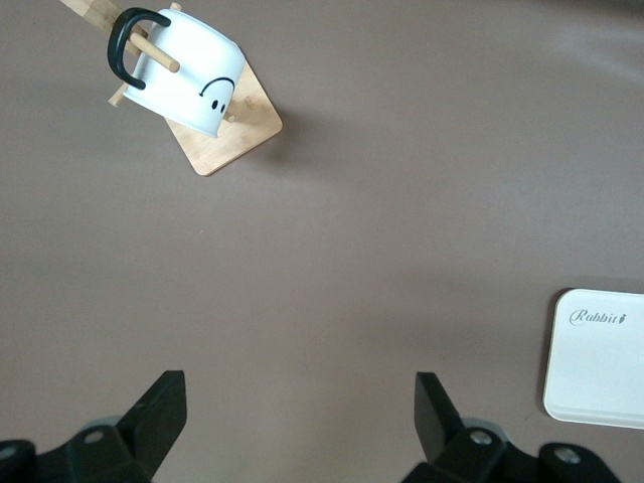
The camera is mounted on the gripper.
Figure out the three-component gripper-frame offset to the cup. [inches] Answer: left 4.3 in, up 7.1 in and forward 8.1 in
